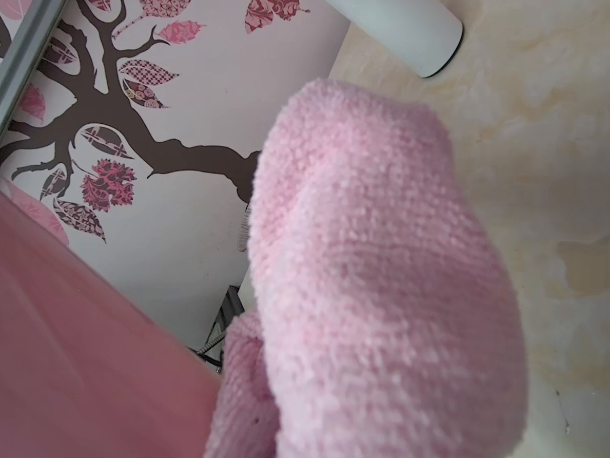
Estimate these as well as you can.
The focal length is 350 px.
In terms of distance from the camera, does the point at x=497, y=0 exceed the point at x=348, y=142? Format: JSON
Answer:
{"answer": true}
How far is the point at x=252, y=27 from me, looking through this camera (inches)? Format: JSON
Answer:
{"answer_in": 26.2}
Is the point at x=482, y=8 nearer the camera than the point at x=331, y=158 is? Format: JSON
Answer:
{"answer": false}
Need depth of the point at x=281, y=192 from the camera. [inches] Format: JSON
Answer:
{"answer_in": 2.7}
